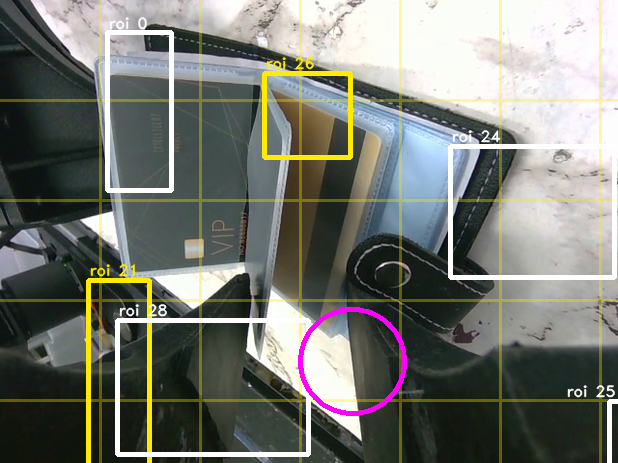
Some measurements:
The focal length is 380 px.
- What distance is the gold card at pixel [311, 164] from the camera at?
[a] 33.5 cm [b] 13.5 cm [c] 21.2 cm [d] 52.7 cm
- b
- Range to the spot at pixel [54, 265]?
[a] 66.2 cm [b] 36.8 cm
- b
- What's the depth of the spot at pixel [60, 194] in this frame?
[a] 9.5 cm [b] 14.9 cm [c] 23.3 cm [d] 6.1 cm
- b
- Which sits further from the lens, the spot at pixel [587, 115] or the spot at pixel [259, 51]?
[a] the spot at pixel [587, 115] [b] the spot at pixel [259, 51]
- b
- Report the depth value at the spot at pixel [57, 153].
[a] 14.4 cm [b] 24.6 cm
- a
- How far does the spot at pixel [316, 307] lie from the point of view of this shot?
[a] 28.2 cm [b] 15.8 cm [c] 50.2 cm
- b
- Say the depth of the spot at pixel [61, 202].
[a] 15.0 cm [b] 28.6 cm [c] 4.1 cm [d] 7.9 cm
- a
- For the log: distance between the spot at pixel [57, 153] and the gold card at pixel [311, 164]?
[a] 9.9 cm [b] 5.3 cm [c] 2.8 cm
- a
